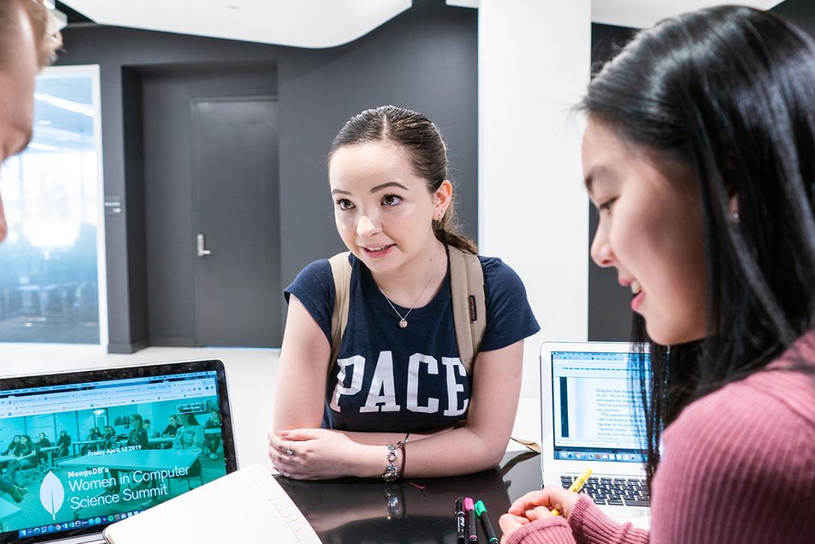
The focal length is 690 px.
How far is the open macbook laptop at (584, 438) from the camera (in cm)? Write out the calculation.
Endpoints: (620, 342), (619, 522)
Real size ≈ 36.1 cm
Size in pixels = √((620 − 619)² + (522 − 342)²) = 180 px
Distance from the camera = focal length × real size / size in pixels = 690 × 36.1 / 180 = 138.4 cm
